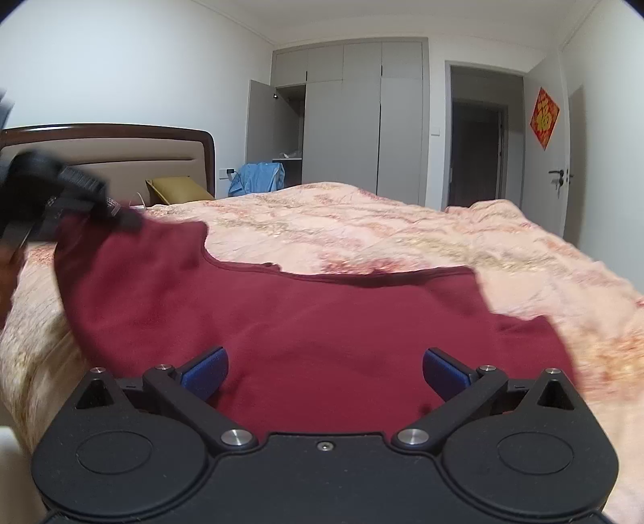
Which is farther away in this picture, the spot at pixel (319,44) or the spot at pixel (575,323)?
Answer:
The spot at pixel (319,44)
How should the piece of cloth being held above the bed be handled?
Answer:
Grip it by its edges and lay it flat on the bed, smoothing out wrinkles before folding it.
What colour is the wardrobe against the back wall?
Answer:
Light grey
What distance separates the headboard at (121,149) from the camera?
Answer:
Approx. 141.2 cm
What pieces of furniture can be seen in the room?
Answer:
A bed and a wardrobe
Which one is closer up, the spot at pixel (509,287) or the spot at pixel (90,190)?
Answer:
The spot at pixel (90,190)
